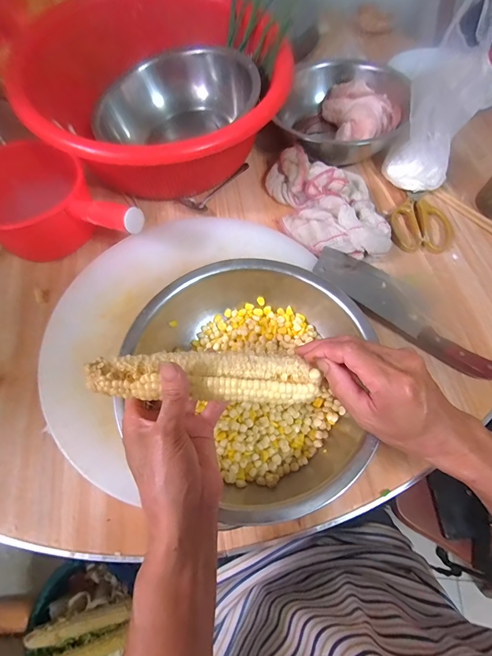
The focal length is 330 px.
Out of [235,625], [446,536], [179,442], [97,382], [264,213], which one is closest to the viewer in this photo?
[179,442]

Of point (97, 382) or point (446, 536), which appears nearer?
point (97, 382)

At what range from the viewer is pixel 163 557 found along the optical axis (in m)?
0.239

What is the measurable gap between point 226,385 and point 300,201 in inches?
15.83

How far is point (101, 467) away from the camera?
382 millimetres

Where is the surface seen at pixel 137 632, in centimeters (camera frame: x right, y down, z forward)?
(-7.9, 22.2, 23.9)

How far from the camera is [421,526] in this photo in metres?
0.648

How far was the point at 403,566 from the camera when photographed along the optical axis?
423mm

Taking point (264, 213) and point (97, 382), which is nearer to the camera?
point (97, 382)

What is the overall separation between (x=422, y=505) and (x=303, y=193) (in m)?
0.638

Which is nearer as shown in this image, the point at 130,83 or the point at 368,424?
the point at 368,424

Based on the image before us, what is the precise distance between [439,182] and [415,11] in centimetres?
86.9

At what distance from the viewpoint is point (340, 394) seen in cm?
28.5

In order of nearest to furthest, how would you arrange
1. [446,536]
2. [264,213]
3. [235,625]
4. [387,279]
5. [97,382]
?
[97,382] < [235,625] < [387,279] < [264,213] < [446,536]

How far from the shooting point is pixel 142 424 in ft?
0.925

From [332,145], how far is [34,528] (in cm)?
69.7

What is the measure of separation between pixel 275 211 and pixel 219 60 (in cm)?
25.4

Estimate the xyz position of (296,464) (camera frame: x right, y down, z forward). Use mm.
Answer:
(55, 149, 358)

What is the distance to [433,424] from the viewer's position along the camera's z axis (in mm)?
259

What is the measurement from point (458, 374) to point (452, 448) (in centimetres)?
22.1

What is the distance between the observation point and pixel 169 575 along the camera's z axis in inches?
9.39

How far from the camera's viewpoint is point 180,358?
0.980 ft

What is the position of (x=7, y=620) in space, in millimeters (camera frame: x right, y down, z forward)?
(-631, 774, 871)
